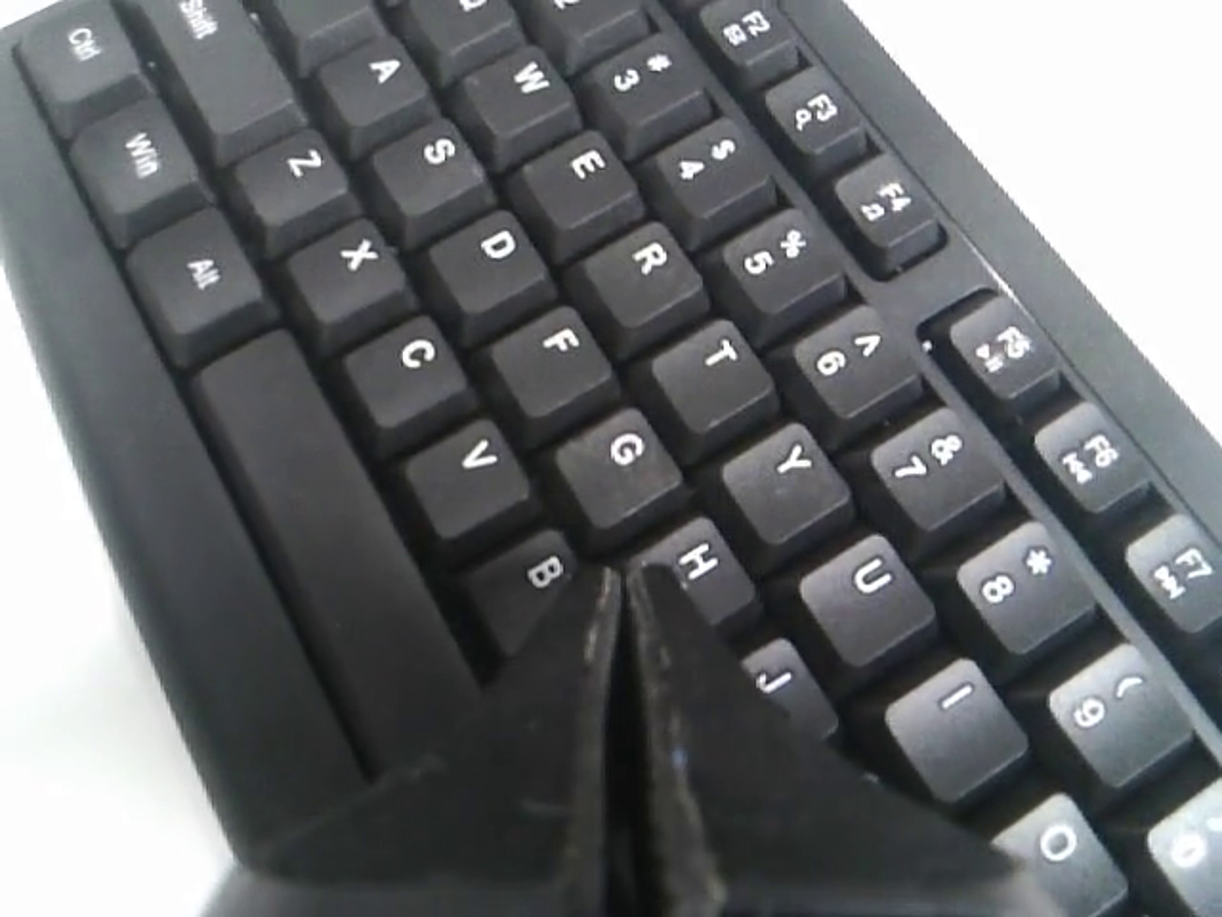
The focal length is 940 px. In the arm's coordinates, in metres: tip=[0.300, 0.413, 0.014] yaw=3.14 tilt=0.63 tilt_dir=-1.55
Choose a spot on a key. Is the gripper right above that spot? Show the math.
Key: pixel (363, 606)
Going straight down, the gripper lands at: (621, 684)
Gap right in the image ≈ -0.035 m
Gap up in the image ≈ 0.010 m
Image right, in the arm's axes = (cos(yaw), sin(yaw)) = (cos(3.14), sin(3.14)) = (-1.000, 0.002)
Image up, in the arm's axes = (-sin(yaw), cos(yaw)) = (-0.002, -1.000)
Move = gap right × image right + gap up × image up = -0.035 × (-1.000, 0.002) + 0.010 × (-0.002, -1.000) = (0.035, -0.010) m
Goal = tip + move = (0.300, 0.413) + (0.035, -0.010) = (0.335, 0.403) m
Length of the move = √(0.035² + (-0.010)²) = 0.036 m
Lined up (within 0.02 m)? 0.036 ≥ 0.02, so no
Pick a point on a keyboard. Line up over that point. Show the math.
Keyboard: pixel (493, 295)
Going straight down, the gripper lands at: (621, 684)
Gap right in the image ≈ -0.019 m
Gap up in the image ≈ 0.056 m
Image right, in the arm's axes = (cos(yaw), sin(yaw)) = (cos(3.14), sin(3.14)) = (-1.000, 0.002)
Image up, in the arm's axes = (-sin(yaw), cos(yaw)) = (-0.002, -1.000)
Move = gap right × image right + gap up × image up = -0.019 × (-1.000, 0.002) + 0.056 × (-0.002, -1.000) = (0.019, -0.056) m
Goal = tip + move = (0.300, 0.413) + (0.019, -0.056) = (0.319, 0.357) m
Length of the move = √(0.019² + (-0.056)²) = 0.059 m
Lined up before the move (within 0.02 m)? 0.059 ≥ 0.02, so no
